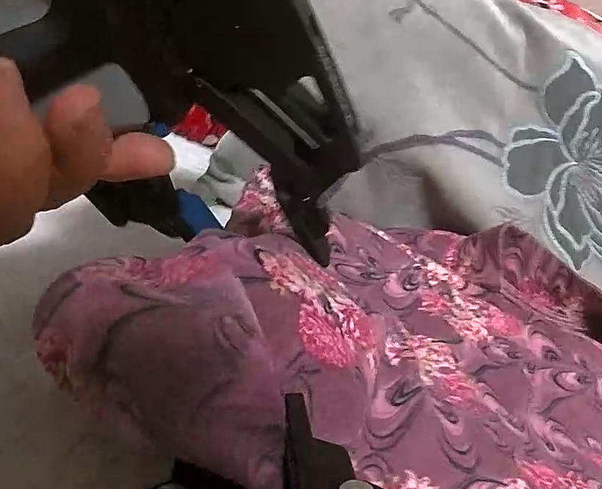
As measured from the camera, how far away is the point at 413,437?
16.1 cm

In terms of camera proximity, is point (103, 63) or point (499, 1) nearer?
point (103, 63)

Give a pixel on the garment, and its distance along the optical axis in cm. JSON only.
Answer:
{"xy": [466, 374], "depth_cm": 20.4}

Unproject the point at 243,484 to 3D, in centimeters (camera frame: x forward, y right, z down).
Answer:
(8.2, -1.1, 4.9)

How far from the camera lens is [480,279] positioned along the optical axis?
0.263 meters

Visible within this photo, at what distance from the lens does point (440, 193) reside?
282 mm

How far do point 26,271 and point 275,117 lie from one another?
169 millimetres

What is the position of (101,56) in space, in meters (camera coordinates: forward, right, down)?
(0.111, -0.055, -0.055)

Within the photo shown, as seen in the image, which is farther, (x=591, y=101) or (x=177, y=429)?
(x=591, y=101)

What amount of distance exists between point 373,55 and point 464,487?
262 mm

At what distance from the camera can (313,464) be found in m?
0.086

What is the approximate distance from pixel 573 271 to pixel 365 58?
194 mm

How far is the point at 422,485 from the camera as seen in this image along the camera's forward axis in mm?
139

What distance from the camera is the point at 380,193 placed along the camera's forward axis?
29.6 centimetres

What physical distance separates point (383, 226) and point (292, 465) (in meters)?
0.228

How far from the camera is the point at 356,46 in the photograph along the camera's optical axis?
11.40 inches

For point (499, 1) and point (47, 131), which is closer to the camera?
point (47, 131)

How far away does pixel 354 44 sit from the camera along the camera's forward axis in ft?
0.951
